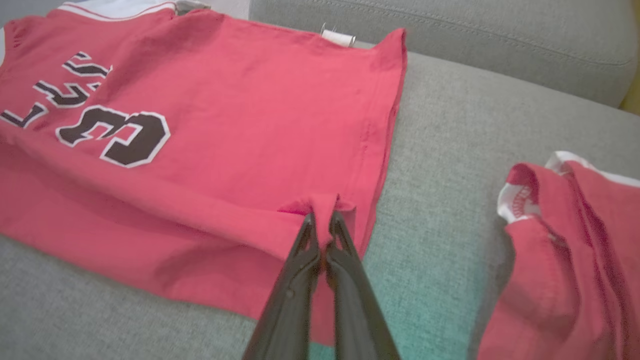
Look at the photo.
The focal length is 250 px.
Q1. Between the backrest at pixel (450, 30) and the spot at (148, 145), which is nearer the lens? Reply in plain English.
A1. The spot at (148, 145) is closest.

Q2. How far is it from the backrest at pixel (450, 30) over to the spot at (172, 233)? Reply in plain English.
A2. 36.7 centimetres

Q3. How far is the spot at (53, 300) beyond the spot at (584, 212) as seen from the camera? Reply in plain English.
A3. Close to 2.1 centimetres.

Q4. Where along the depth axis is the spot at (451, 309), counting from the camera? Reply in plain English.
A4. Estimated at 11.8 centimetres.

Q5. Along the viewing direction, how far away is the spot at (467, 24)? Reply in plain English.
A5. Approximately 28.8 centimetres.

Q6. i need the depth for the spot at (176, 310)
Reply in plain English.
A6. 12.1 centimetres or so.

